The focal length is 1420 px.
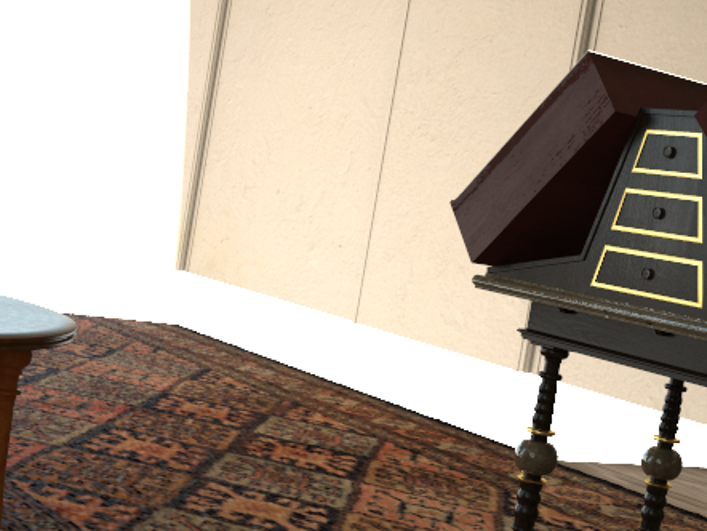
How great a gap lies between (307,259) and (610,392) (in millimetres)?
5755

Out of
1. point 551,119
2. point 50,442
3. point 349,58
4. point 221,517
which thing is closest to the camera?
point 551,119

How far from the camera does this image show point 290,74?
18.8 metres

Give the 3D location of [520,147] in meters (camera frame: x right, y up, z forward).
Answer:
(0.56, 0.40, 4.76)

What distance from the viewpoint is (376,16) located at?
56.4 ft

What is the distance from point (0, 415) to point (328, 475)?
4.06 metres

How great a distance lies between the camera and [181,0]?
21.6 metres

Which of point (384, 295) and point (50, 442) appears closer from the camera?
point (50, 442)

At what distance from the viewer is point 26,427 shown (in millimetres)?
6972

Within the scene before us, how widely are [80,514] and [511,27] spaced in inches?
408

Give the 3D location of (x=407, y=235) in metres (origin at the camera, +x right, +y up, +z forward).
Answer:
(0.61, 0.33, 15.96)

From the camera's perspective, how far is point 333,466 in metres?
7.24

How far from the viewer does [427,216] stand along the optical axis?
15.7 meters

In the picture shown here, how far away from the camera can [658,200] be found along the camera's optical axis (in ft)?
14.2

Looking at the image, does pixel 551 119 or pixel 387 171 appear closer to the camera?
pixel 551 119

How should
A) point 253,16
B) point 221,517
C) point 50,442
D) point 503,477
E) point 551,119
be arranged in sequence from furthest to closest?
point 253,16, point 503,477, point 50,442, point 221,517, point 551,119

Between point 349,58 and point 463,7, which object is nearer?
point 463,7

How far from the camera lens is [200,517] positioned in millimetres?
5685

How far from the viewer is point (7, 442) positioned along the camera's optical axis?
3042mm

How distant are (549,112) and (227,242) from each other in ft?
49.8

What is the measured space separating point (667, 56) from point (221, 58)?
8902mm

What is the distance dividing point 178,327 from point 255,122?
7162 mm

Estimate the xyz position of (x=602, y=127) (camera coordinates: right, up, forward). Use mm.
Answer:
(785, 436, 4441)
